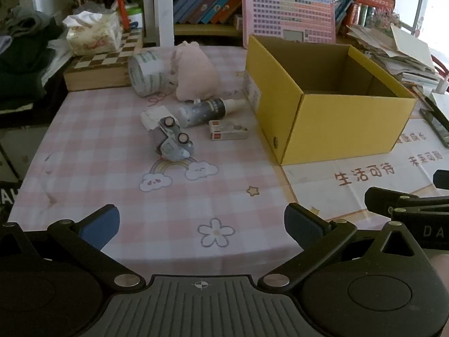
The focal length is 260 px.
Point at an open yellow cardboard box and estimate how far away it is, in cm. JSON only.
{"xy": [347, 127], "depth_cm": 31.5}
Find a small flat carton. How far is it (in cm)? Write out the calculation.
Pixel: (228, 130)
Edge pixels: (209, 130), (247, 130)
Apparent size = 247 − 209 = 38 px
Actual size ≈ 5.8 cm
Distance from the camera = focal length × actual size / apparent size = 260 × 5.8 / 38 = 39.7 cm
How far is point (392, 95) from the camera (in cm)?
35.1
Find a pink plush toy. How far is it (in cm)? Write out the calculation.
Pixel: (195, 71)
Edge pixels: (174, 72), (215, 68)
Apparent size = √((215 − 174)² + (72 − 68)²) = 41 px
Actual size ≈ 7.3 cm
Distance from the camera = focal length × actual size / apparent size = 260 × 7.3 / 41 = 46.3 cm
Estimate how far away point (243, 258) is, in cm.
24.8
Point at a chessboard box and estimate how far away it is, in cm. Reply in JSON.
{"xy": [103, 69], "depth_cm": 47.1}
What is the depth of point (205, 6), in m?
0.69
